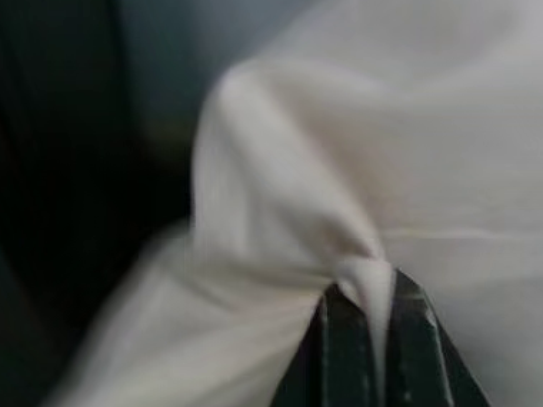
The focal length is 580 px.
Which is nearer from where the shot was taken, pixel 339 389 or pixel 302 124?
pixel 339 389

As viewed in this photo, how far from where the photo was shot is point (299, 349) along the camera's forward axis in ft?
0.281

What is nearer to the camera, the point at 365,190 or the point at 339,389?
the point at 339,389

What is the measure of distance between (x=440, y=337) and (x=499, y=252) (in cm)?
2.1

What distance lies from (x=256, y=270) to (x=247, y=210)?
1.2 centimetres

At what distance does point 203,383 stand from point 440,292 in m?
0.047

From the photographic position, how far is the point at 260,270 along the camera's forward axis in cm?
11.7

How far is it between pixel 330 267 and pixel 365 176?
0.72 inches

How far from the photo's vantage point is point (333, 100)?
11.2 centimetres

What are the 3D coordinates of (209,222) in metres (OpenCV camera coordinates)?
(-0.013, 0.004, 0.125)

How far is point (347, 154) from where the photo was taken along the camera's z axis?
11.1 cm

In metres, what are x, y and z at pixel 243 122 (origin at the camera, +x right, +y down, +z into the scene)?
(-0.005, -0.016, 0.118)

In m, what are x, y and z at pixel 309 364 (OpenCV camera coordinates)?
(0.005, 0.023, 0.083)

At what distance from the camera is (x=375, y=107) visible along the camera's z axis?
0.108m

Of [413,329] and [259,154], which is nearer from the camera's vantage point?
[413,329]

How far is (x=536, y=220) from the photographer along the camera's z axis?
92mm

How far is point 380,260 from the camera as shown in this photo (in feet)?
0.324

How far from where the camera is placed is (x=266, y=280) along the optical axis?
11.6 cm

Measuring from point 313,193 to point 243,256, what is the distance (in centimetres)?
2.1

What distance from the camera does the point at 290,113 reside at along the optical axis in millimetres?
116

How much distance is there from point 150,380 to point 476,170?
0.234ft
